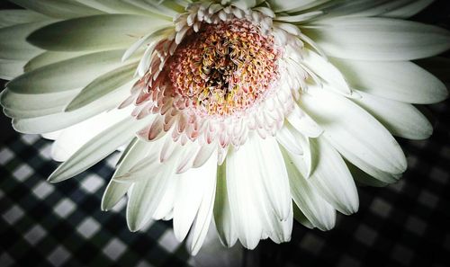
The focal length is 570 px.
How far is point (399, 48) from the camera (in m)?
0.10
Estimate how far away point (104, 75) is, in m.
0.12
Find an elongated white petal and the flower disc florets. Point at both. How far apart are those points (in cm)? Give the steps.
Elongated white petal: pixel (95, 32), depth ~ 10.7 cm
Flower disc florets: pixel (224, 67), depth ~ 14.1 cm
Gap across the image ~ 2.4 cm
Depth gap = 14.1 - 10.7 = 3.4 cm
Straight-line distance = sqrt(gap across the image**2 + depth gap**2) = sqrt(2.4**2 + 3.4**2) = 4.2 cm
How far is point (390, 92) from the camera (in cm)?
11.1
